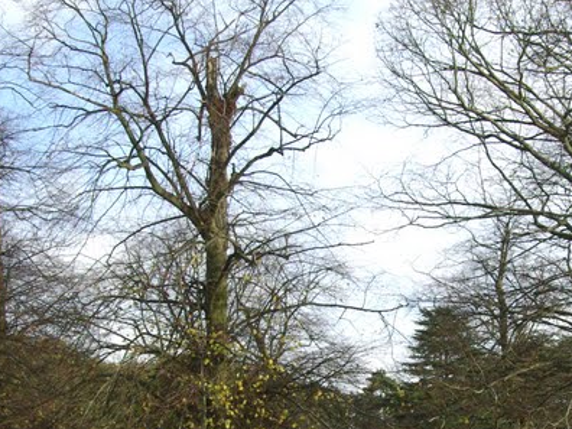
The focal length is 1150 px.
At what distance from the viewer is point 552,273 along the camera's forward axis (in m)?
19.4

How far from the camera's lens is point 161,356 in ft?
62.3

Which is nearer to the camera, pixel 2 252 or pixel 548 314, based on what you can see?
pixel 548 314

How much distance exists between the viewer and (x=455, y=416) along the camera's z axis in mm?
20471

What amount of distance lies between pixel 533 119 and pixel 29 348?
1014 cm

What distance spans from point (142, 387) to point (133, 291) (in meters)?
1.59

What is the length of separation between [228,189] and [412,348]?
365 inches

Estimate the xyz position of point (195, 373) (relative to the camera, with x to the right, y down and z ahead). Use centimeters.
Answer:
(-149, 263, 1913)

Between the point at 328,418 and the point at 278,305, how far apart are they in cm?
211

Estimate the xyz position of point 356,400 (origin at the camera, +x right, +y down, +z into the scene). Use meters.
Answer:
(1.23, 3.28, 20.09)

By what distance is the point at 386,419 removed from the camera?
21.1 m

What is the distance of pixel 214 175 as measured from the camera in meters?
20.8

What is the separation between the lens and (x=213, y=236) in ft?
66.3

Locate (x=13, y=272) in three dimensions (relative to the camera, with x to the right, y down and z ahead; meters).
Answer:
(-5.14, 1.11, 22.31)

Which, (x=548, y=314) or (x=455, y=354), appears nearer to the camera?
(x=548, y=314)

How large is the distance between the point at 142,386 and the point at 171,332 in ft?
3.39

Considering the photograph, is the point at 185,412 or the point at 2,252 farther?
the point at 2,252

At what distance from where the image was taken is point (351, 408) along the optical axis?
1987 cm

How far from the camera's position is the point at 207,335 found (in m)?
19.4

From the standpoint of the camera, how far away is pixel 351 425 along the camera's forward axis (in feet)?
64.7

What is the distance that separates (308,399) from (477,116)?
19.1ft
